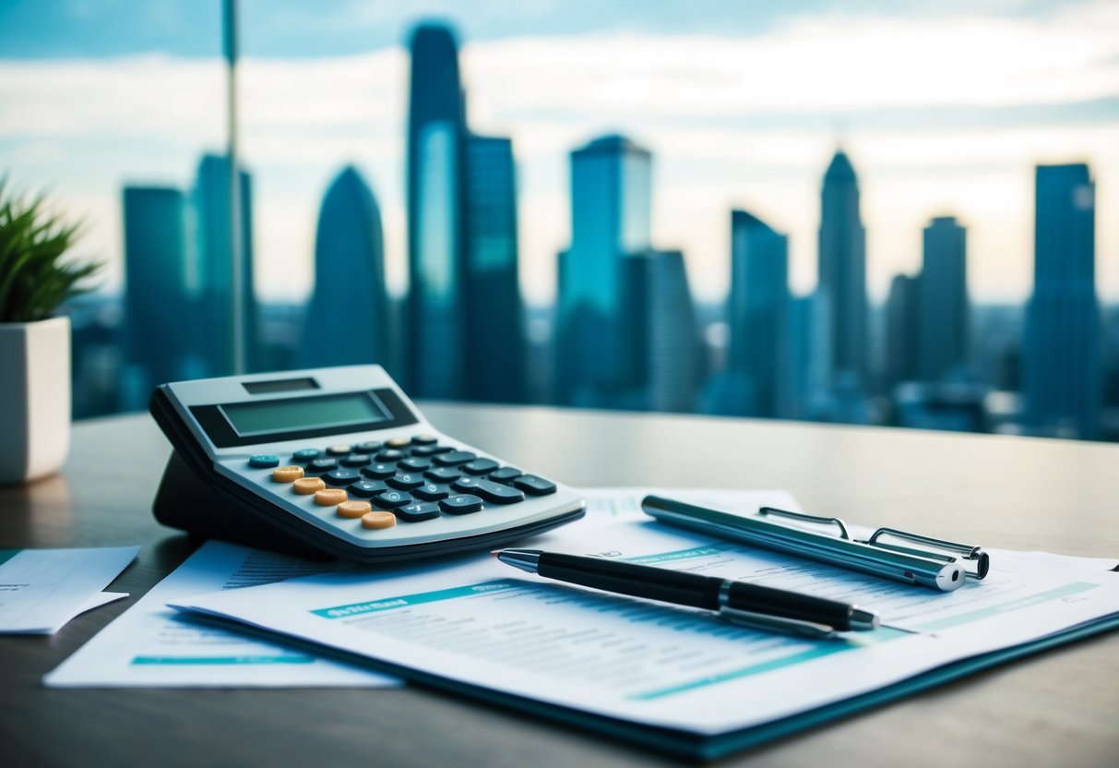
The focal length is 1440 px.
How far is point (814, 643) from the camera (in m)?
0.44
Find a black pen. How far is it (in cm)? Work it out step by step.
Position in the image: (700, 594)
Edges: (493, 553), (875, 627)
Apparent span = sqrt((875 - 493)^2 + (627 - 553)^2) = 389 px
Actual span ≈ 12.2 cm
Depth = focal length * actual span / apparent span = 1440 * 12.2 / 389 = 45.2 cm
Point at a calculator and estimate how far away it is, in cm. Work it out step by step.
Position in the image: (338, 469)
Edges: (163, 432), (583, 513)
Apparent span = sqrt((583 - 163)^2 + (513 - 432)^2) = 428 px
Actual span ≈ 16.7 cm
Depth = focal length * actual span / apparent span = 1440 * 16.7 / 428 = 56.2 cm
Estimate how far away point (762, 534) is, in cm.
53.6
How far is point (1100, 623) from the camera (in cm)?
46.1
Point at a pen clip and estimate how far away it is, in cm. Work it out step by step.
Position in the image: (936, 545)
Edges: (873, 533), (989, 563)
Apparent span = sqrt((989 - 873)^2 + (563 - 533)^2) = 120 px
Actual span ≈ 4.2 cm
Depth = focal length * actual span / apparent span = 1440 * 4.2 / 120 = 50.4 cm
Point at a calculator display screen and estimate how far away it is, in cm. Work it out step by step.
Position in the image: (303, 412)
Edges: (225, 416), (382, 408)
Apparent span = sqrt((382 - 225)^2 + (416 - 408)^2) = 157 px
Actual span ≈ 6.7 cm
Depth = focal length * actual span / apparent span = 1440 * 6.7 / 157 = 61.5 cm
